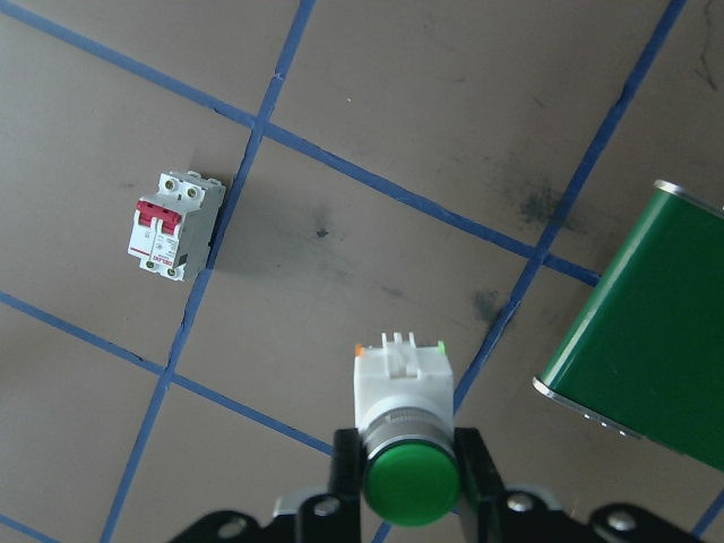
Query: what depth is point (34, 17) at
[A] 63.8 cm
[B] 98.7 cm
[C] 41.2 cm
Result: C
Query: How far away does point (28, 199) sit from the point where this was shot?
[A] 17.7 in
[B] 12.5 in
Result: A
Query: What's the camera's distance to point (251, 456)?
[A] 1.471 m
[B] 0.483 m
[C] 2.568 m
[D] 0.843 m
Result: B
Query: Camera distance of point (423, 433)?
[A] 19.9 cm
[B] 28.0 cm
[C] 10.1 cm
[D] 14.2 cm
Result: D
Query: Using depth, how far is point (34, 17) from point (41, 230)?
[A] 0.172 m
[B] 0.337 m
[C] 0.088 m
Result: A
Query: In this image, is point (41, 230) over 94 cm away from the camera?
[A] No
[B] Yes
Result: A
